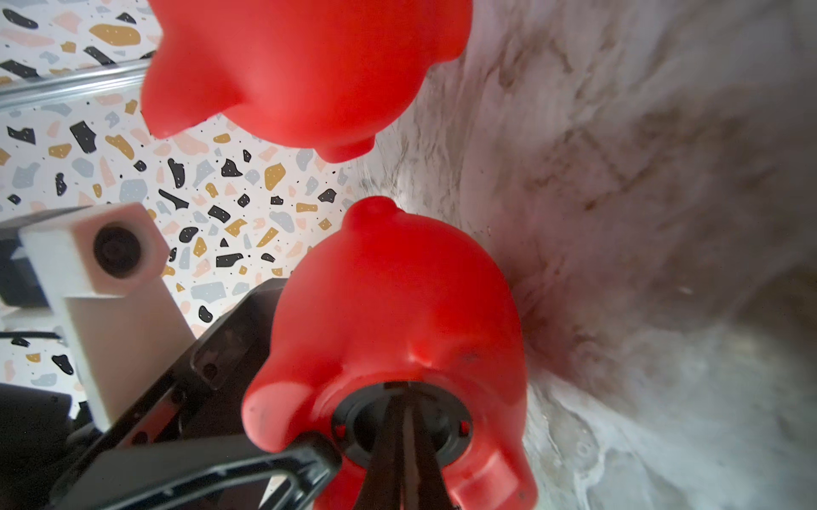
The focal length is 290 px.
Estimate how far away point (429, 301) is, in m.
0.085
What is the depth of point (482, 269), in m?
0.100
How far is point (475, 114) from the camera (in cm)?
11.7
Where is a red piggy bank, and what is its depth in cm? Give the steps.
Location: (310, 71)
Opposite edges: (145, 81), (422, 81)
Size in pixels = 422 - 145 = 277 px
True size ≈ 8.6 cm
Distance = focal length × true size / size in pixels = 290 × 8.6 / 277 = 9.0 cm
